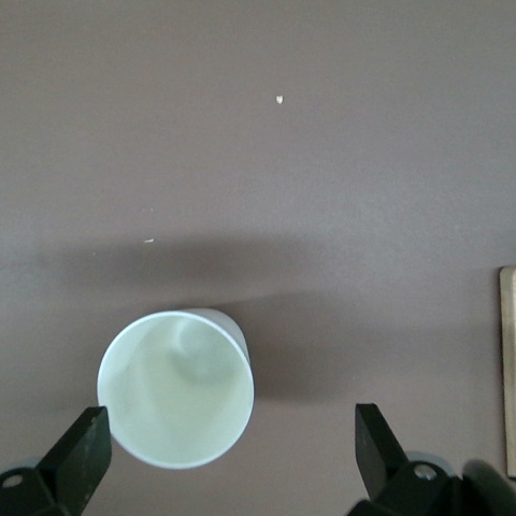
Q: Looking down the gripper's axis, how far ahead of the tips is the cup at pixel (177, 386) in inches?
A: 3.8 in
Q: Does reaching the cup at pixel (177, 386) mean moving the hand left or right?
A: Left
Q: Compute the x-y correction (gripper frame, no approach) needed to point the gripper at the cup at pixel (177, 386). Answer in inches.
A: 1.6 in to the left, then 1.2 in down
